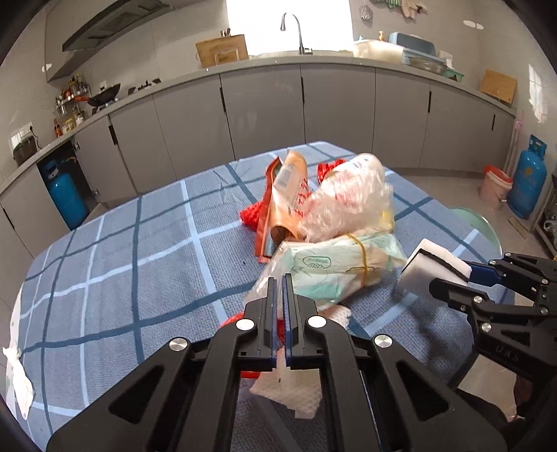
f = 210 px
what is distance of the blue checked tablecloth at (115, 264) to the camera
(Unit: meters) Answer: 0.263 m
what is distance of the orange wrapper at (285, 195) to the camera
(Unit: meters) Answer: 0.265 m
what is distance of the spot at pixel (424, 313) to the camera
(Unit: meters) Answer: 0.167 m
what is distance of the spot at pixel (366, 132) to the camera
(Unit: meters) Answer: 1.117 m
what is distance of the spot at pixel (375, 214) to the camera
(Unit: meters) Answer: 0.191 m
